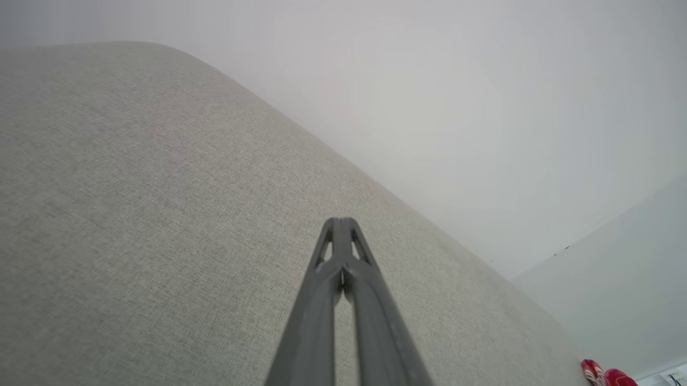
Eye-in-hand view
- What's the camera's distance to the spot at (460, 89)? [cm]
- Maybe 54.0 centimetres.
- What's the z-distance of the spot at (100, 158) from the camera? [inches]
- The camera is 7.7 inches from the spot at (100, 158).
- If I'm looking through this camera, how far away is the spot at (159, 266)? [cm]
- That's 17.0 centimetres.
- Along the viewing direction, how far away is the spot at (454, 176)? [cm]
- Around 65.0 centimetres.
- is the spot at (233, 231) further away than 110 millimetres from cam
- yes
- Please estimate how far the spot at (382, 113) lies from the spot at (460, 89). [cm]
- About 16.4 centimetres, straight-line.
